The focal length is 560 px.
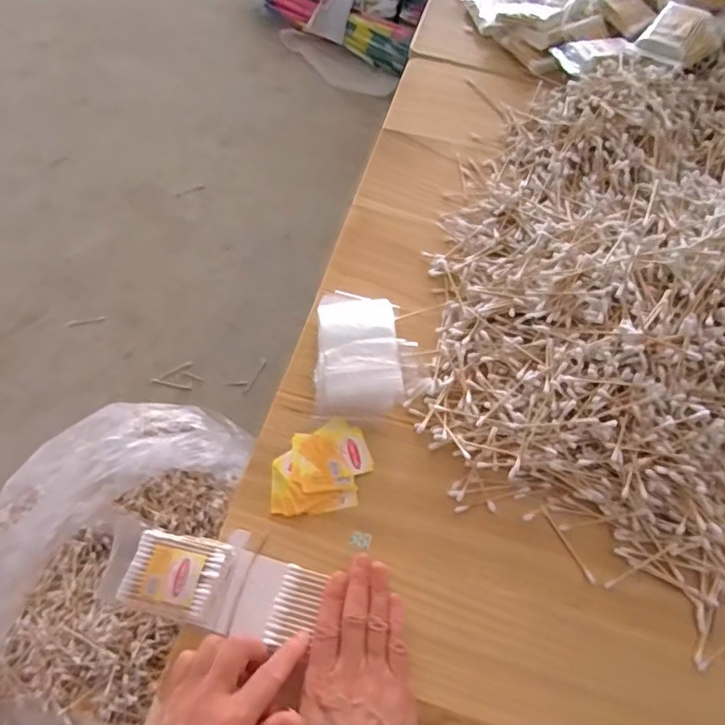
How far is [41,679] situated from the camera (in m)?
0.69

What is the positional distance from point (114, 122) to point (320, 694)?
1.29 metres

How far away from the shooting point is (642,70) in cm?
62.3

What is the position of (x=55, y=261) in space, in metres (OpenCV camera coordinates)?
(-0.621, -0.205, 1.139)

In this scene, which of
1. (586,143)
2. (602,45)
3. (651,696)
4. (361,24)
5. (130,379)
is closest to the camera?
(651,696)

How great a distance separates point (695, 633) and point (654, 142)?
18.61 inches

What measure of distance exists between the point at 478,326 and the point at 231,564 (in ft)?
0.97

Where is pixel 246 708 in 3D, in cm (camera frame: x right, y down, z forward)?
(-7.3, 21.9, 35.5)

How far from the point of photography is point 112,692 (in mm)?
700

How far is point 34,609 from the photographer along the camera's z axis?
0.73m

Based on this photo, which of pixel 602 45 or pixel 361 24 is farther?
pixel 361 24

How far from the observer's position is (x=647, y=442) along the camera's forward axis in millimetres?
448

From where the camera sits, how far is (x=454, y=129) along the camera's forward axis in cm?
65.5

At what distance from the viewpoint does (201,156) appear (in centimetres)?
127.9

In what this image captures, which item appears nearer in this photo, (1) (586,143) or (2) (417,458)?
(2) (417,458)

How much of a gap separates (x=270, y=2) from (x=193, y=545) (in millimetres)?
1498

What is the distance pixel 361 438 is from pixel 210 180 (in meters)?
0.97

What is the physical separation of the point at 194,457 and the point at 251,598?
43.4 cm

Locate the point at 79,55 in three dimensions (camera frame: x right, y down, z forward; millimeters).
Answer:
(-712, -771, 1414)

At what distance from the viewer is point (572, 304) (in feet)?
1.64

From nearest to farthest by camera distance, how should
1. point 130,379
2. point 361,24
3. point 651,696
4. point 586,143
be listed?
point 651,696
point 586,143
point 130,379
point 361,24

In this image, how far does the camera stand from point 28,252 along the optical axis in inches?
45.99

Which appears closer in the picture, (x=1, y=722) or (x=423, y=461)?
(x=423, y=461)
